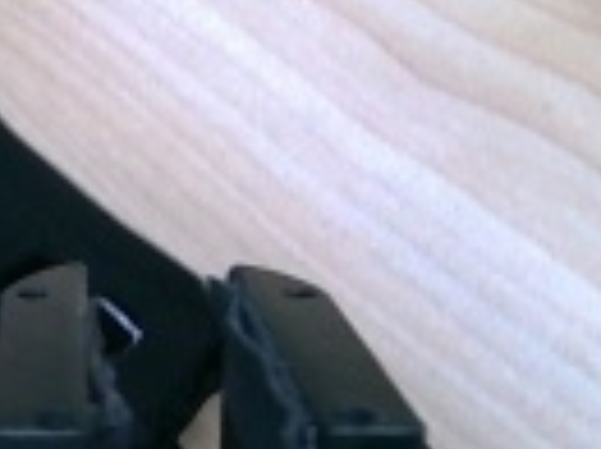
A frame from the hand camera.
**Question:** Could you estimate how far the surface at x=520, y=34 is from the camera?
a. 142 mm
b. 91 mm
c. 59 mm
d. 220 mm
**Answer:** d

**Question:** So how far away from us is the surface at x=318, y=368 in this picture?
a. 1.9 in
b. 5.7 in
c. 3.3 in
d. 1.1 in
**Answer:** c

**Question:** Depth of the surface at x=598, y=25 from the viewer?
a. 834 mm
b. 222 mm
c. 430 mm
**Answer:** b

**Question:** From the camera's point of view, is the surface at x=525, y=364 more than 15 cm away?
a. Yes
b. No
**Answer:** a

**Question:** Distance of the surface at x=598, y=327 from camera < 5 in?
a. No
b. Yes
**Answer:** a

